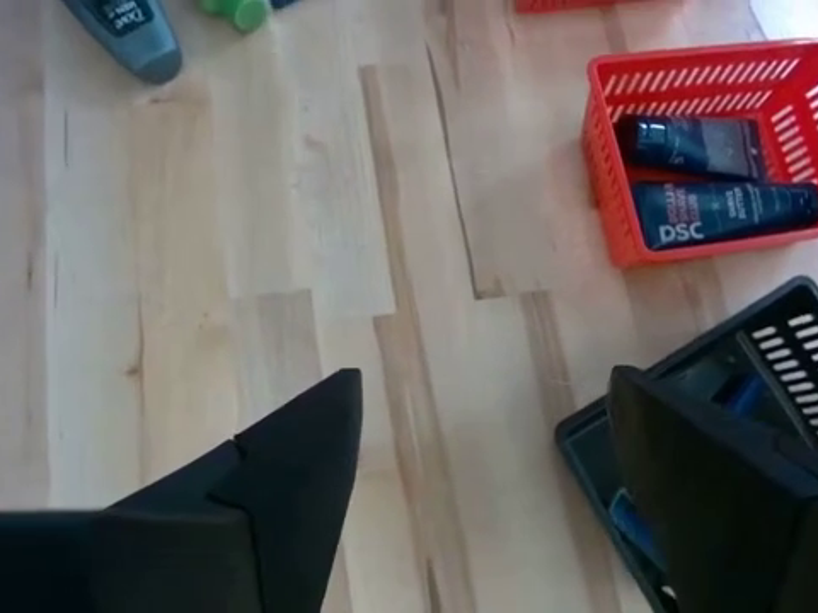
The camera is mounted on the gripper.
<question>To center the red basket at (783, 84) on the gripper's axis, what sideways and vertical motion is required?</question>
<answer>right by 19.1 centimetres, up by 6.3 centimetres</answer>
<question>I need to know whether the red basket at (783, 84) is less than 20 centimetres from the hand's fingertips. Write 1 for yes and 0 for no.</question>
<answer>0</answer>
